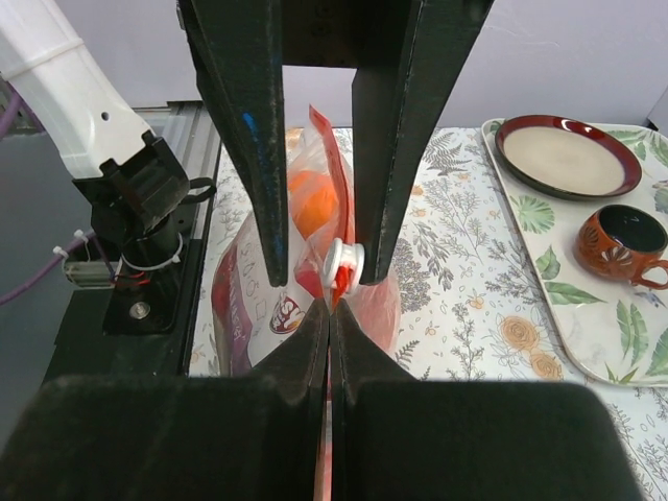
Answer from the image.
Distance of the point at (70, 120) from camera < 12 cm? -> No
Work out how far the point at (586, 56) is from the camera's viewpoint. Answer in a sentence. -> The camera sees the point at (586, 56) at a depth of 64.0 cm.
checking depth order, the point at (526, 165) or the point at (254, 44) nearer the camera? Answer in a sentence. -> Of the point at (526, 165) and the point at (254, 44), the camera is closer to the point at (254, 44).
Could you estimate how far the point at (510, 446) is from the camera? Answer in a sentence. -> The camera sees the point at (510, 446) at a depth of 3.0 cm.
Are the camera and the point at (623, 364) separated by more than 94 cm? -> No
